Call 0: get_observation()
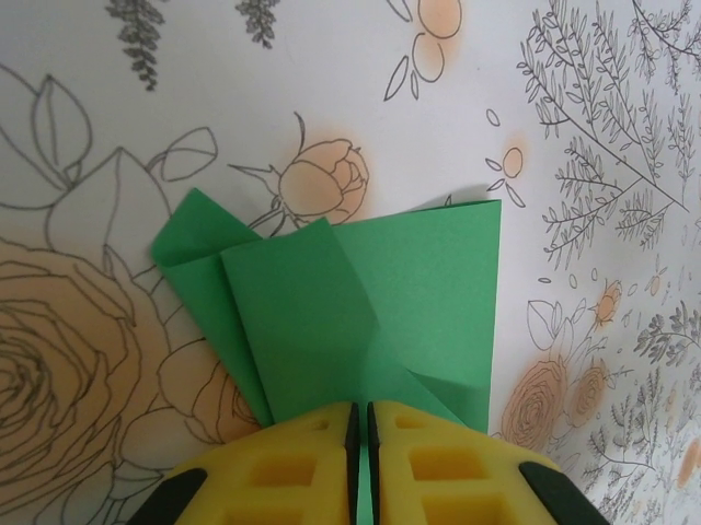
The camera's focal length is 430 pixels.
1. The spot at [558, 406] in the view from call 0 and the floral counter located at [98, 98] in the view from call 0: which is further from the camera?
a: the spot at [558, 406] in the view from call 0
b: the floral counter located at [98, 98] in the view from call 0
a
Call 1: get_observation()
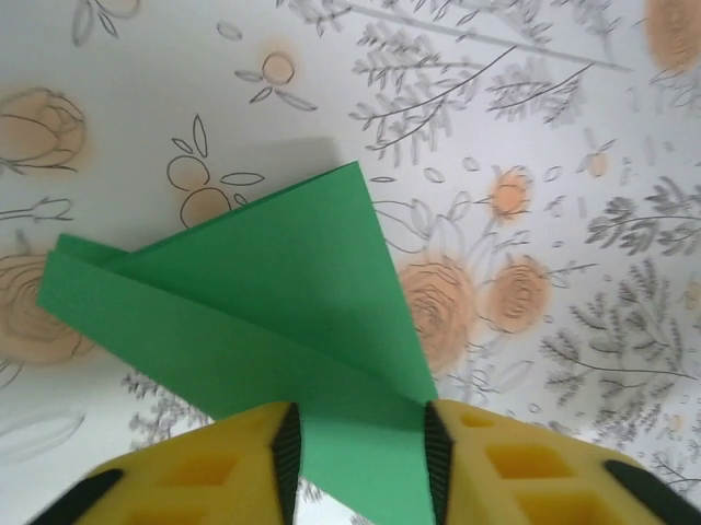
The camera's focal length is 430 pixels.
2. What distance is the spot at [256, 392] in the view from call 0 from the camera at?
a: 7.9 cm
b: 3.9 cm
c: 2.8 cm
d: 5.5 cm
a
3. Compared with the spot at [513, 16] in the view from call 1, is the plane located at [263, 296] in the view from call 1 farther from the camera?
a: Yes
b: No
b
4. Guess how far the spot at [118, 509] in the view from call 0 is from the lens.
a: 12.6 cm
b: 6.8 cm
b
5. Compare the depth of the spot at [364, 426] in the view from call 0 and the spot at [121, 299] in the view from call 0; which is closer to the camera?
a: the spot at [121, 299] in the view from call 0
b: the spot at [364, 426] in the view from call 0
a
